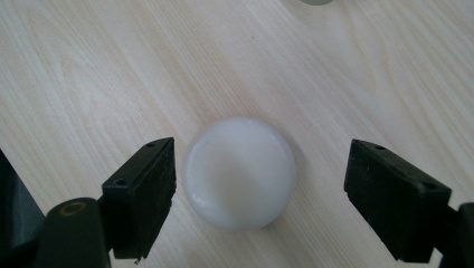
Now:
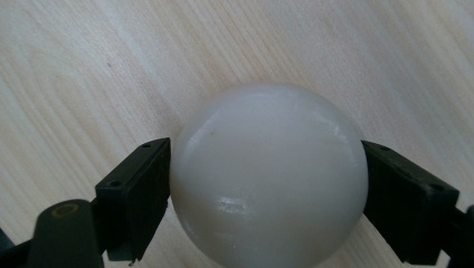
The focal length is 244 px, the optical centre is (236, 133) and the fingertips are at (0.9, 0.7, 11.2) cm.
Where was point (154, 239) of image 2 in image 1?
[163, 238]
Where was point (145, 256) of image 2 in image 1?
[160, 255]
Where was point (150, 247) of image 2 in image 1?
[162, 246]
